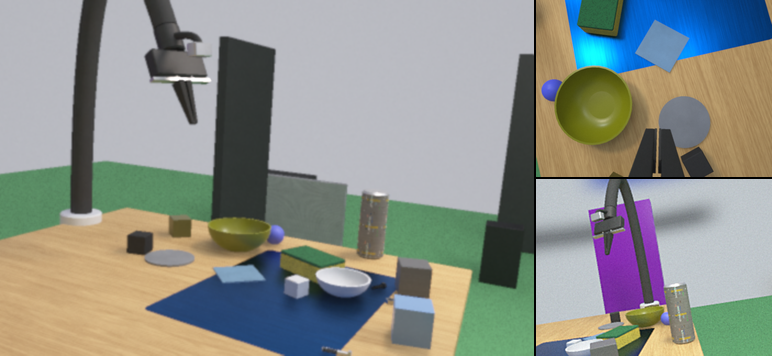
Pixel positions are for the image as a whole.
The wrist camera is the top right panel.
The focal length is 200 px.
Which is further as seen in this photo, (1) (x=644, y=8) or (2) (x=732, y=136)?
(1) (x=644, y=8)

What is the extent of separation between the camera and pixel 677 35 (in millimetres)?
370

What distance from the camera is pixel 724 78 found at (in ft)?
1.180

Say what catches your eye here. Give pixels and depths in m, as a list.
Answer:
- bowl (593, 105): 0.365 m
- sponge (600, 16): 0.349 m
- coaster (685, 120): 0.353 m
- tile (662, 46): 0.369 m
- ball (550, 89): 0.336 m
- cube (696, 163): 0.314 m

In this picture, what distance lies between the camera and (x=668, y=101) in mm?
358

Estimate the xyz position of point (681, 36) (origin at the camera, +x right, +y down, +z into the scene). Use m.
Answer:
(0.051, -0.096, 0.369)

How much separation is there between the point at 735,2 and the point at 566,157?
42.2cm

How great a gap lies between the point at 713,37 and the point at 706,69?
0.063 m

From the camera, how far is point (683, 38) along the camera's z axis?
368 millimetres

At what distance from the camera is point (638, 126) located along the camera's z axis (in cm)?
36.1

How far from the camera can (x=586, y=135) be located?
340mm

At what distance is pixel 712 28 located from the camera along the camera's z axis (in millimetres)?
370

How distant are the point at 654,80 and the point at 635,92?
4.1 centimetres

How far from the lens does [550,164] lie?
0.364 m

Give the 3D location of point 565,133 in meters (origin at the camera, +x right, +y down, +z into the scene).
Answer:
(-0.141, 0.072, 0.319)

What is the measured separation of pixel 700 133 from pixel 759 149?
0.341ft

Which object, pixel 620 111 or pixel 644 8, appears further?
pixel 644 8
